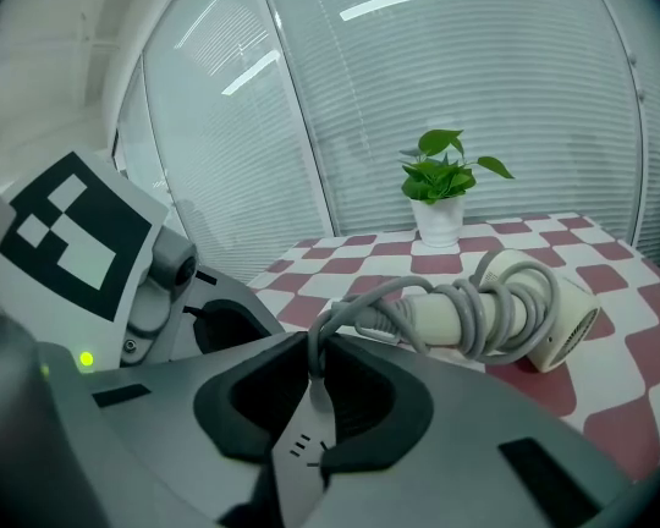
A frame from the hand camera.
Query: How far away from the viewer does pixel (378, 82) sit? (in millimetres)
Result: That's 334 mm.
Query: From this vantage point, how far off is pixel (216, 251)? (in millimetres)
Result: Pixel (216, 251) sits about 980 mm away.
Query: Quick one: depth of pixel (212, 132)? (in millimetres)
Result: It's about 584 mm away.
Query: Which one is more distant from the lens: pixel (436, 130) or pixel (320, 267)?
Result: Pixel (320, 267) sits farther back.
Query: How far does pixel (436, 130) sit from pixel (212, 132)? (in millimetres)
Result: Around 841 mm.
